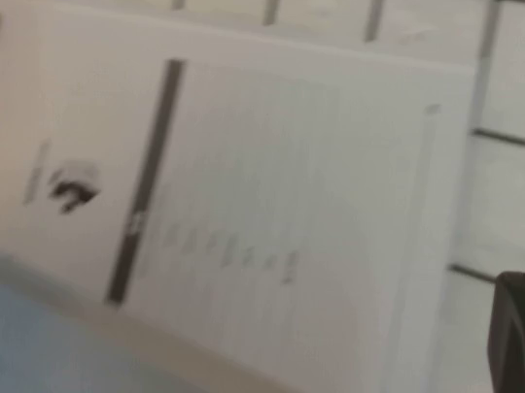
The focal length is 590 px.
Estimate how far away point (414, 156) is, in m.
0.21
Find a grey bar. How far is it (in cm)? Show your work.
Position in the image: (120, 283)
Edge pixels: (114, 303), (178, 60)
Apparent span = sqrt((178 - 114)^2 + (303 - 60)^2) = 251 px
Actual span: about 10.1 cm
Depth = focal length * actual span / apparent span = 590 * 10.1 / 251 = 23.7 cm
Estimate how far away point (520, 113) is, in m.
0.21
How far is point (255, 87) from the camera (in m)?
0.23
